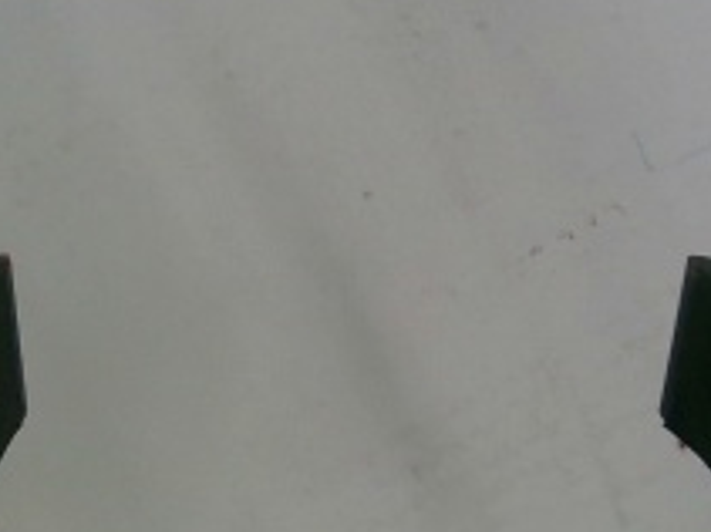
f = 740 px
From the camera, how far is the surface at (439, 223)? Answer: The surface at (439, 223) appears at a camera distance of 23.8 cm.
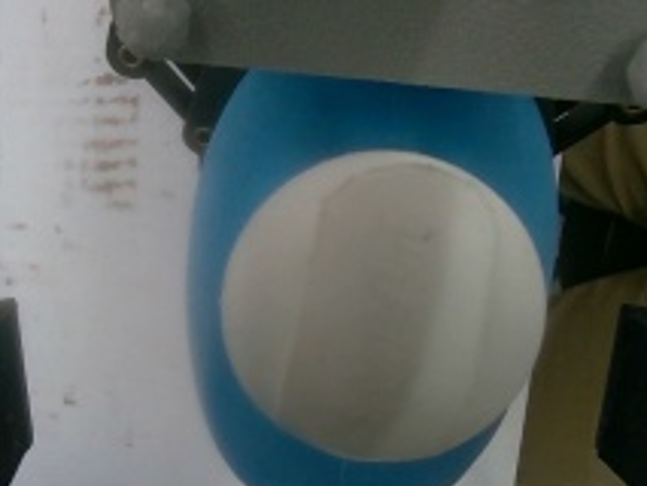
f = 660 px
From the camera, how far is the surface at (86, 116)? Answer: The surface at (86, 116) appears at a camera distance of 34.7 cm.
